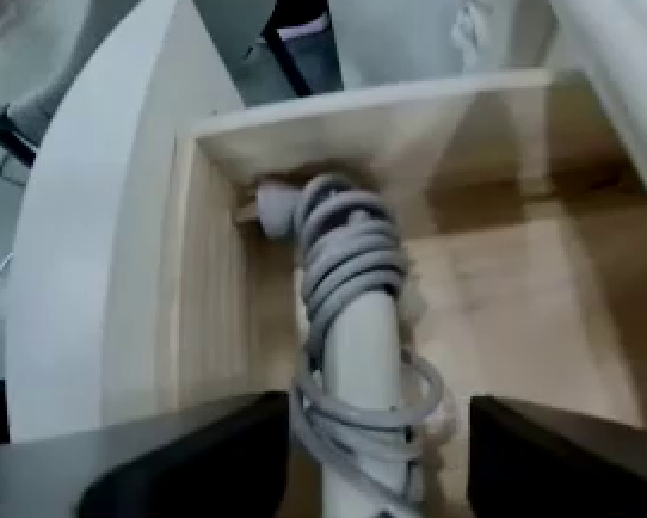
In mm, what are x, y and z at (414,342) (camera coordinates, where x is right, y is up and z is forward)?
(43, -41, 170)

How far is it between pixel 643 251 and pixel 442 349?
0.127m

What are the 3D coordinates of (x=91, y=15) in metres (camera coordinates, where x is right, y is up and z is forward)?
(-0.196, 0.192, 0.236)

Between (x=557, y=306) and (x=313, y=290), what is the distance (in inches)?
4.82

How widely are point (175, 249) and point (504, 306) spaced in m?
0.150

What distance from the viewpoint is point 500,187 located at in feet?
0.594

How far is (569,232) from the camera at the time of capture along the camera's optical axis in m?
0.167

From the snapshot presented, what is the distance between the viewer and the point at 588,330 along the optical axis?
153 millimetres

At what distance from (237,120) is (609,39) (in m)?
0.130

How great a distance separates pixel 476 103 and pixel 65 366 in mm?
168

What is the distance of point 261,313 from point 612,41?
18.0cm

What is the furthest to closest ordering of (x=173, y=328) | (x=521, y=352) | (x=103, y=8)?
(x=103, y=8) > (x=521, y=352) > (x=173, y=328)

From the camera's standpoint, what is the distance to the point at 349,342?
0.132 metres

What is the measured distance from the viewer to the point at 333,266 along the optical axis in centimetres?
13.9

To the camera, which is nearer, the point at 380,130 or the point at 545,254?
the point at 380,130

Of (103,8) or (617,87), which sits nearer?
(617,87)

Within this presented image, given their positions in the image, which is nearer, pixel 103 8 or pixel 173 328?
pixel 173 328

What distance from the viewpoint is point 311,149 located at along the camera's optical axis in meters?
0.149

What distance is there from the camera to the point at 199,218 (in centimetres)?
14.1

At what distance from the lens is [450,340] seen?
167 millimetres

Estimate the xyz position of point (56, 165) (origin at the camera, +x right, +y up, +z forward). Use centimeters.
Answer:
(-10.1, 3.2, 11.9)

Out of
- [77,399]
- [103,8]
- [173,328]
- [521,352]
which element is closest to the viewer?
[77,399]

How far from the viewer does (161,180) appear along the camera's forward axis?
128 millimetres
